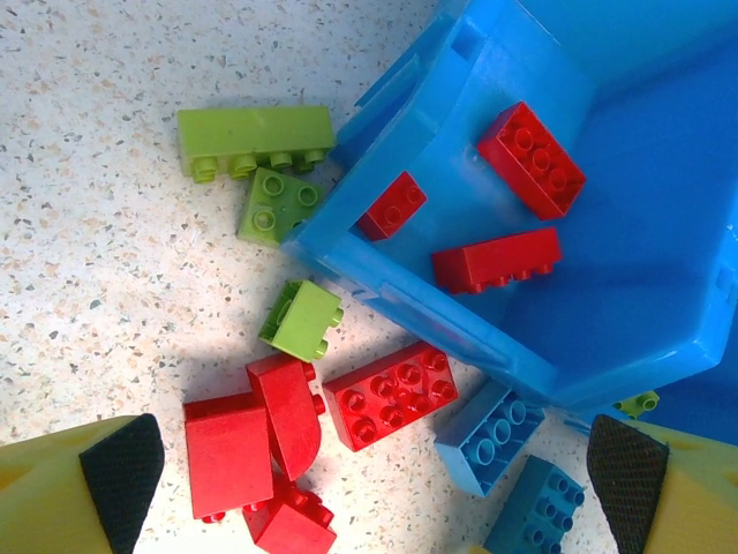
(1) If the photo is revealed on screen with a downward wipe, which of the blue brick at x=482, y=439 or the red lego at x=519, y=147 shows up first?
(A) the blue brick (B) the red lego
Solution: B
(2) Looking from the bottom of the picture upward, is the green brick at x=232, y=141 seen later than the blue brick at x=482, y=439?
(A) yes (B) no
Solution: A
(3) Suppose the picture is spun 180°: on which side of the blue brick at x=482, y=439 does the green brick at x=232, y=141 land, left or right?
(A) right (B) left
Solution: A
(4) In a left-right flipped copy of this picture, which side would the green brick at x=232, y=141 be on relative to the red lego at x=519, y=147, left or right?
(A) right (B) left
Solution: A
